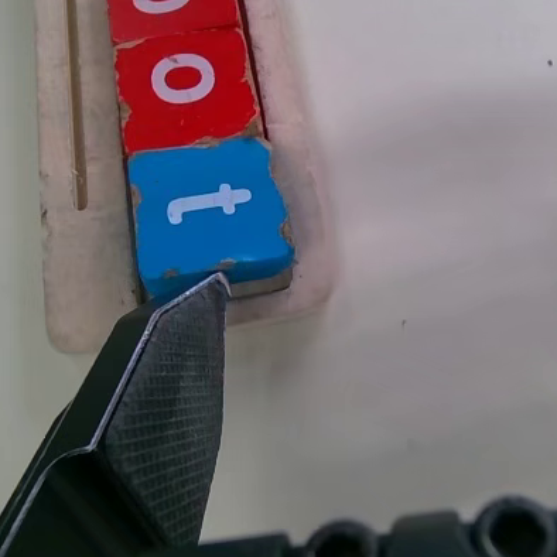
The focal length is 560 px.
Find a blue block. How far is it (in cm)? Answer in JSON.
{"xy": [209, 209], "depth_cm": 11.6}
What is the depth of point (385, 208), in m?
0.131
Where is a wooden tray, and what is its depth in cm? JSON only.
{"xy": [86, 242], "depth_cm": 11.3}
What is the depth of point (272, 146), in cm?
12.8
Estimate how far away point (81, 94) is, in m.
0.124
